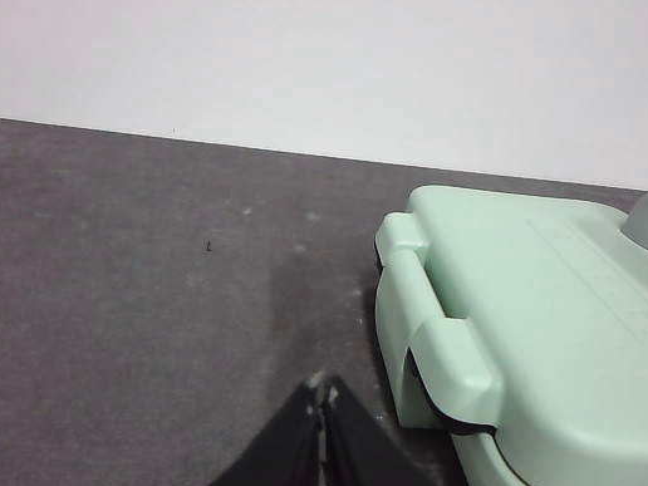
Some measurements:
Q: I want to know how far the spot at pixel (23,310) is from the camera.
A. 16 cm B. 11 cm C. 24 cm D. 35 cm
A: D.
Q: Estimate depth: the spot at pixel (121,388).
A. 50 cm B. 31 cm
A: B.
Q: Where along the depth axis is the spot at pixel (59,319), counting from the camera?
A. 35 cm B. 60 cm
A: A.
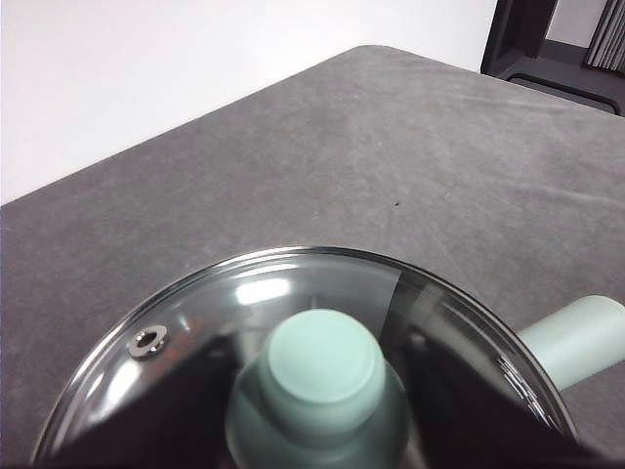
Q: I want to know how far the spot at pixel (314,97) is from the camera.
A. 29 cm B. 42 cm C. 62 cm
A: C.
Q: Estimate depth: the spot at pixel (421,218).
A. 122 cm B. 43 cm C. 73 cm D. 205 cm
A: B.
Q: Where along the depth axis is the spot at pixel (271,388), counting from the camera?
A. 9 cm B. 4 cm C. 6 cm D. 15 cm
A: A.
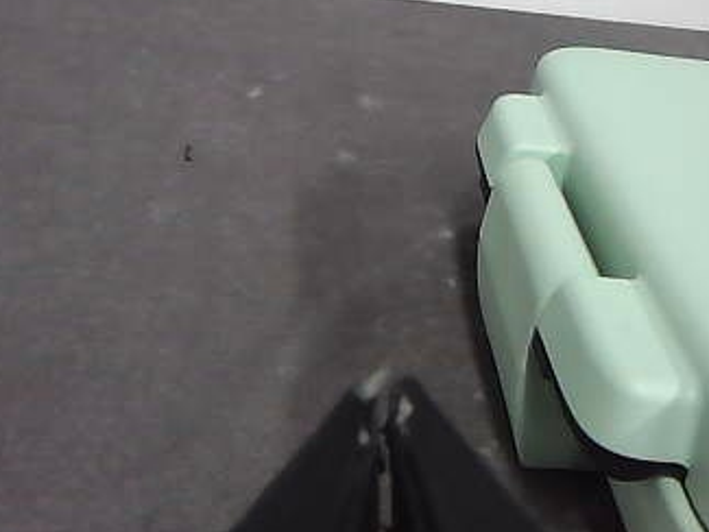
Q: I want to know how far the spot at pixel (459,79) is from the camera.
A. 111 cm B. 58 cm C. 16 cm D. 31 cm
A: B.
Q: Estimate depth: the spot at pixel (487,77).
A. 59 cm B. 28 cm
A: A.
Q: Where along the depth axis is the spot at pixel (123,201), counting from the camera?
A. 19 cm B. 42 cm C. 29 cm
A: B.
